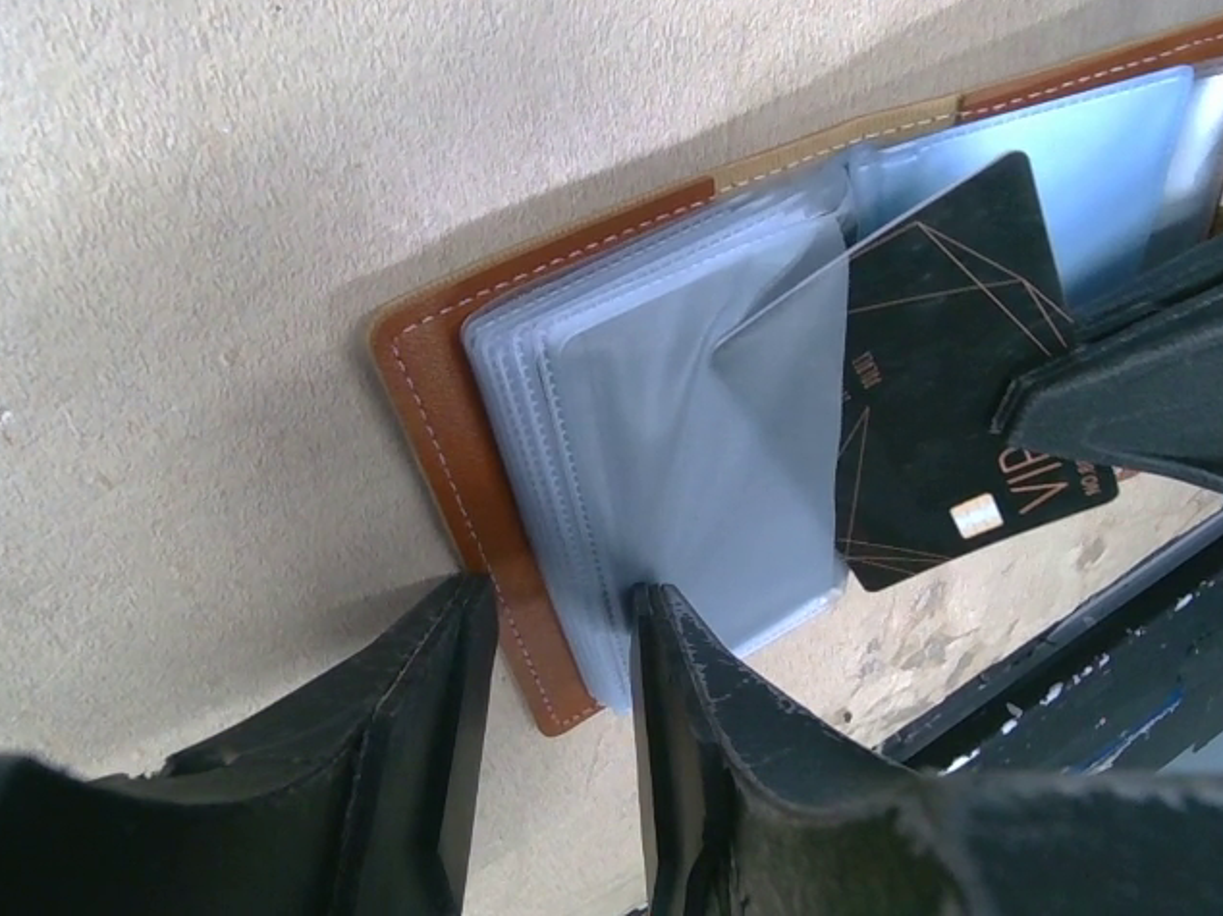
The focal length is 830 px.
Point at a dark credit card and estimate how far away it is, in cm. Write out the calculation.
Pixel: (957, 319)
Opposite edges: (843, 399), (1072, 336)
Size in pixels = √((1072 − 843)² + (399 − 336)²) = 238 px
Actual size ≈ 3.9 cm
Distance = focal length × actual size / size in pixels = 830 × 3.9 / 238 = 13.6 cm
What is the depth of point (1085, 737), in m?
0.323
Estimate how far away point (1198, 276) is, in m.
0.135
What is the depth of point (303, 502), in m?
0.128
